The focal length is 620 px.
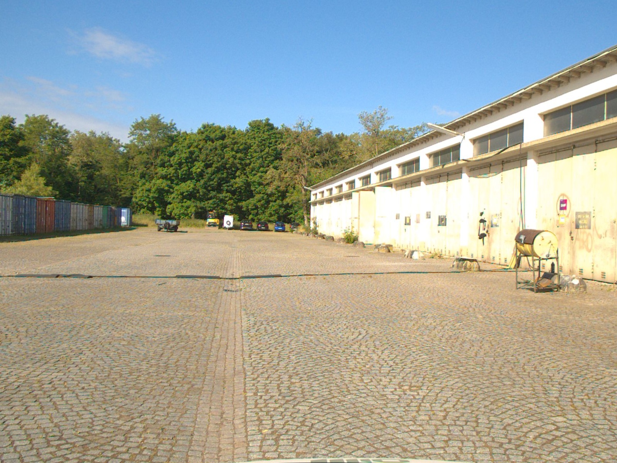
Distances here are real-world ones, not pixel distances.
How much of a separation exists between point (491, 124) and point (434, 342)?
55.4ft

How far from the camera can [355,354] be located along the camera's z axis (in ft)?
24.3

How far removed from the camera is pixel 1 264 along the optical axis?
2019cm

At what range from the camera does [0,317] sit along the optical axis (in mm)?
9499

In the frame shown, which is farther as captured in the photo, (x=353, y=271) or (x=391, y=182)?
(x=391, y=182)

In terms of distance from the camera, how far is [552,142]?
18682mm

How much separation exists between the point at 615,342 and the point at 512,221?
1419cm

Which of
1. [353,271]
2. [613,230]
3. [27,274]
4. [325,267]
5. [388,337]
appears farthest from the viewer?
[325,267]

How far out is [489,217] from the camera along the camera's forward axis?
23795 millimetres

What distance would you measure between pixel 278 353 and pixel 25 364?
2.74m

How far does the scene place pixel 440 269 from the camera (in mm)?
20233

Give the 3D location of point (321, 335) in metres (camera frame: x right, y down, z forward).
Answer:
(0.18, 1.39, 8.68)

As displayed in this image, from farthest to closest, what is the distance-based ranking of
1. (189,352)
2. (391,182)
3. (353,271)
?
(391,182) > (353,271) > (189,352)

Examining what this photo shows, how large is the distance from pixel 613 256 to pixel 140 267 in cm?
1376

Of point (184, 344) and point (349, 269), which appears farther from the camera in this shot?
point (349, 269)

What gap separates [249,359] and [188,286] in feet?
27.1

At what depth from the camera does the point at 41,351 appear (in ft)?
23.5

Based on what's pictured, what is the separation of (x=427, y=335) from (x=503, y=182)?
15215 mm

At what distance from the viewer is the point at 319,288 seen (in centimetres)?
1495

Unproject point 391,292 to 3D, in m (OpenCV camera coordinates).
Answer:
(1.86, 1.30, 13.89)

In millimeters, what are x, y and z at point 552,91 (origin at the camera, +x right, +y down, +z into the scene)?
(7442, -4073, 18773)

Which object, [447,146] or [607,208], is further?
[447,146]

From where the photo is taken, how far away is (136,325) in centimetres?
913
